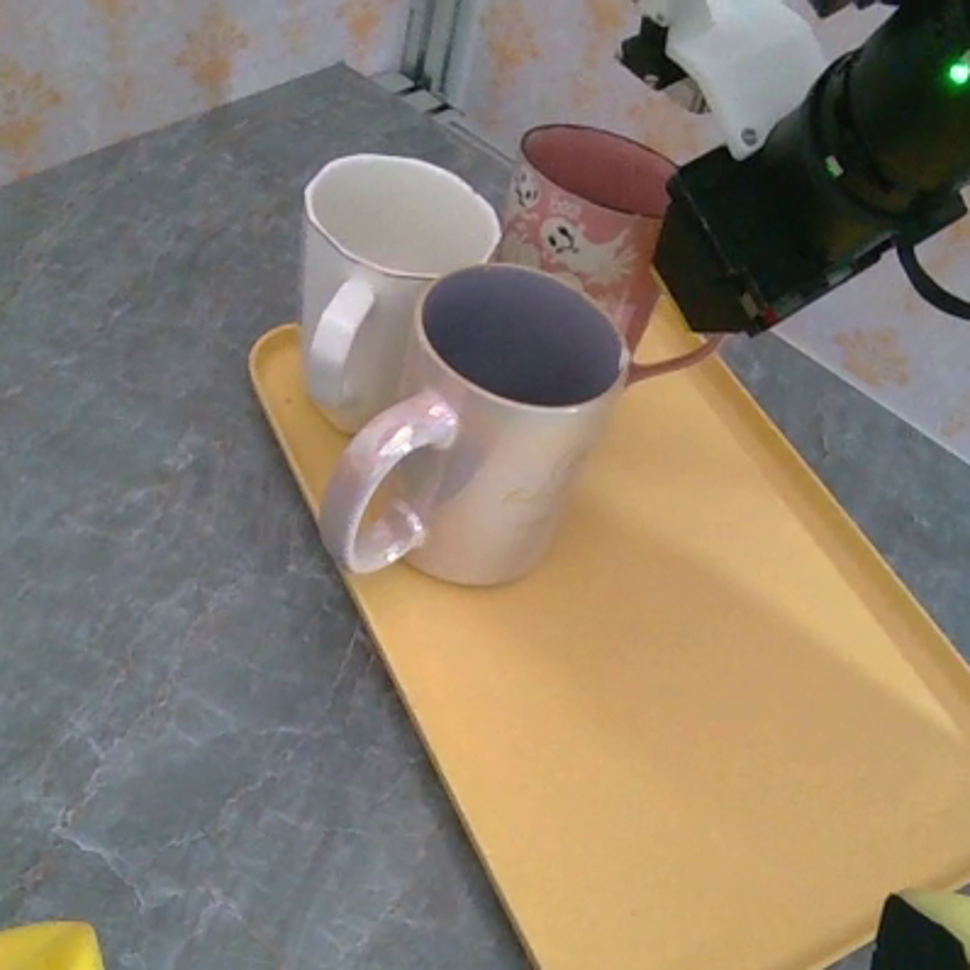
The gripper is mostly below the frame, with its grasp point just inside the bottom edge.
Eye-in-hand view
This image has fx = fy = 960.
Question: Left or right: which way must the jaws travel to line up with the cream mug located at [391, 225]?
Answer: left

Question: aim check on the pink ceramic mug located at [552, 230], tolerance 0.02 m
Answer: no

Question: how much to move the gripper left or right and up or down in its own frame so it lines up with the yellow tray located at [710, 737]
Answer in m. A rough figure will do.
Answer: right: 0.10 / down: 0.17

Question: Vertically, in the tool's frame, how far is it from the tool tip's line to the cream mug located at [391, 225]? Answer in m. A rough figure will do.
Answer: up: 0.03

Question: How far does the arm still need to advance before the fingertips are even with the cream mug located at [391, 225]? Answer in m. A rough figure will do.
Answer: 0.38

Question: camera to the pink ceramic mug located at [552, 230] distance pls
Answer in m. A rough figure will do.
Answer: 0.41

